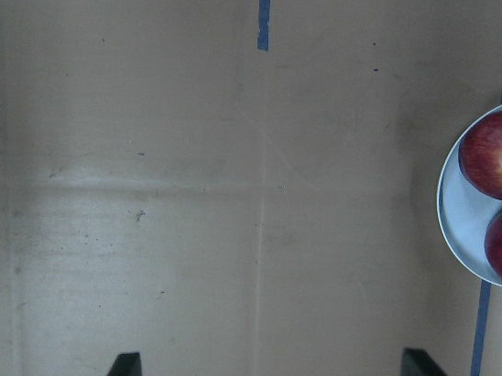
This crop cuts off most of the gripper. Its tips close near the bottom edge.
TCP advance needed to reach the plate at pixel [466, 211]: 26.2 cm
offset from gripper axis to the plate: right by 21.0 cm, then up by 2.8 cm
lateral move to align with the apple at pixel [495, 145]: right by 19.8 cm
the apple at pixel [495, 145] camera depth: 34.9 cm
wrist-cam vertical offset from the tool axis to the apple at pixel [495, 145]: up by 9.0 cm
